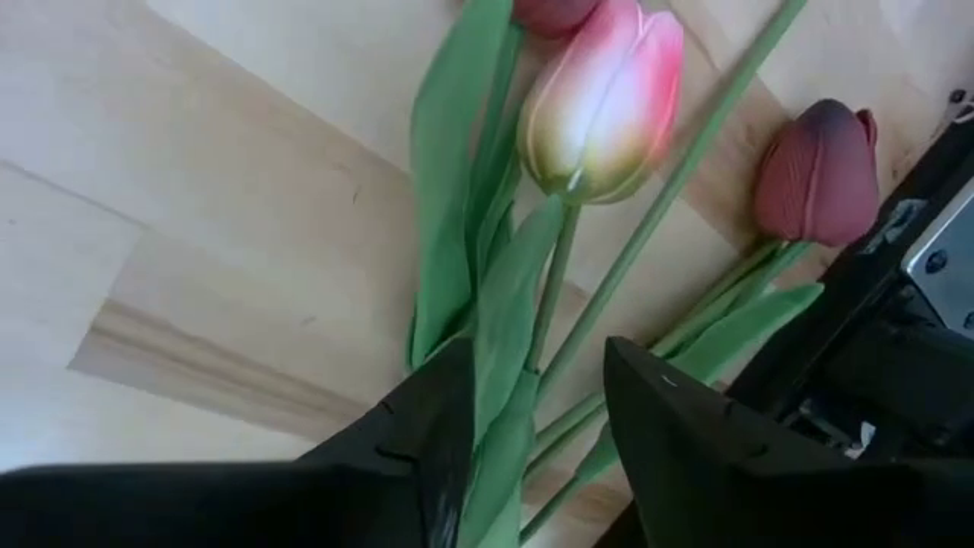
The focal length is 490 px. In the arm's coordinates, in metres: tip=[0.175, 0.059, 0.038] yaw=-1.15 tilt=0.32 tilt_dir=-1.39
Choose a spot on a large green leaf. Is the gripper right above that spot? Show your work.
Large green leaf: pixel (509, 291)
Going straight down, the gripper lands at: (503, 309)
Offset right in the picture ≈ 0.001 m
Offset up in the picture ≈ 0.005 m
Picture right, in the arm's axes = (cos(yaw), sin(yaw)) = (cos(-1.15), sin(-1.15)) = (0.408, -0.913)
Picture up, in the arm's axes = (-sin(yaw), cos(yaw)) = (0.913, 0.408)
Move = offset right × picture right + offset up × picture up = 0.001 × (0.408, -0.913) + 0.005 × (0.913, 0.408) = (0.005, 0.001) m
Target = tip + move = (0.175, 0.059) + (0.005, 0.001) = (0.180, 0.060) m
Length of the move = √(0.005² + 0.001²) = 0.005 m
Lined up (within 0.02 m)? 0.005 < 0.02, so yes
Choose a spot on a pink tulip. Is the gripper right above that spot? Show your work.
Pink tulip: pixel (600, 105)
Going straight down, the gripper lands at: (503, 309)
Offset right in the picture ≈ 0.018 m
Offset up in the picture ≈ 0.052 m
Picture right, in the arm's axes = (cos(yaw), sin(yaw)) = (cos(-1.15), sin(-1.15)) = (0.408, -0.913)
Picture up, in the arm's axes = (-sin(yaw), cos(yaw)) = (0.913, 0.408)
Move = offset right × picture right + offset up × picture up = 0.018 × (0.408, -0.913) + 0.052 × (0.913, 0.408) = (0.055, 0.005) m
Target = tip + move = (0.175, 0.059) + (0.055, 0.005) = (0.230, 0.064) m
Length of the move = √(0.055² + 0.005²) = 0.055 m
Lined up (within 0.02 m)? 0.055 ≥ 0.02, so no
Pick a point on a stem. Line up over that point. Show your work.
Stem: pixel (772, 32)
Going straight down, the gripper lands at: (503, 309)
Offset right in the picture ≈ 0.099 m
Offset up in the picture ≈ 0.070 m
Picture right, in the arm's axes = (cos(yaw), sin(yaw)) = (cos(-1.15), sin(-1.15)) = (0.408, -0.913)
Picture up, in the arm's axes = (-sin(yaw), cos(yaw)) = (0.913, 0.408)
Move = offset right × picture right + offset up × picture up = 0.099 × (0.408, -0.913) + 0.070 × (0.913, 0.408) = (0.104, -0.062) m
Target = tip + move = (0.175, 0.059) + (0.104, -0.062) = (0.279, -0.003) m
Length of the move = √(0.104² + (-0.062)²) = 0.121 m
Lined up already (within 0.02 m)? 0.121 ≥ 0.02, so no
